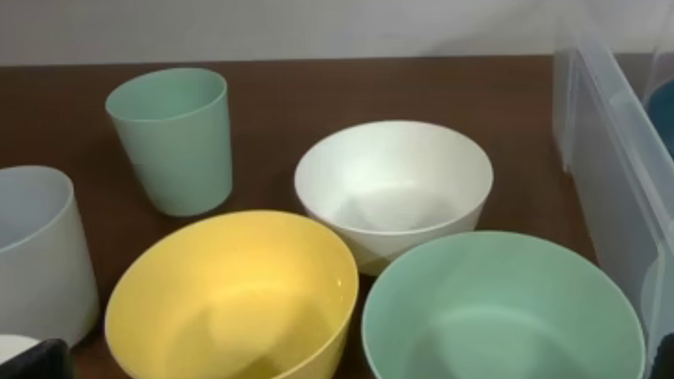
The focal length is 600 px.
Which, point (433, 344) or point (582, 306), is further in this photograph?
point (433, 344)

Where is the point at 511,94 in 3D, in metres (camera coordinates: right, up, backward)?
(0.159, 0.086, -0.532)

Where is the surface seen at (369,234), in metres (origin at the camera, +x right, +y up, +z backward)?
(0.017, -0.023, -0.312)

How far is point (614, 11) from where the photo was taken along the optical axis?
419mm

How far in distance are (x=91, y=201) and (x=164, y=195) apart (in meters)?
0.078

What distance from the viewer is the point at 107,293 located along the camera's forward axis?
1.215 feet

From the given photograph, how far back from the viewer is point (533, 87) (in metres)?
0.538

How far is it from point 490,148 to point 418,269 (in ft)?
0.640

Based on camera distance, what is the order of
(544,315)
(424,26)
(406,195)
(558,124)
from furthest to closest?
1. (424,26)
2. (558,124)
3. (406,195)
4. (544,315)

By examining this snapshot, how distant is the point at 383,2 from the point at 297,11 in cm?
8.9

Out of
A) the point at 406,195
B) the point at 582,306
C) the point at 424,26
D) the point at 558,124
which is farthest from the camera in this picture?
the point at 424,26

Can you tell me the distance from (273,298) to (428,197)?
14.0 cm

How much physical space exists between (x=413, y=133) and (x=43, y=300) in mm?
240

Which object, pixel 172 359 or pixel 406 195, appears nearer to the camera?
pixel 172 359

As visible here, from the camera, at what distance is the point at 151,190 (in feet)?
1.347

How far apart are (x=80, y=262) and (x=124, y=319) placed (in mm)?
68

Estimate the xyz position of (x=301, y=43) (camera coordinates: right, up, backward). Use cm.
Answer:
(-3.7, 15.4, -62.6)

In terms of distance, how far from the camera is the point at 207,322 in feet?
1.031

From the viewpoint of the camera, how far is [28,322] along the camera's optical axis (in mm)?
307

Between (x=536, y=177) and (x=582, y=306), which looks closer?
(x=582, y=306)

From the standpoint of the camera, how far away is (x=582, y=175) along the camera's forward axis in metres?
0.388

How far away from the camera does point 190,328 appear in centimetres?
30.9

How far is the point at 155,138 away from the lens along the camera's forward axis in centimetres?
37.0
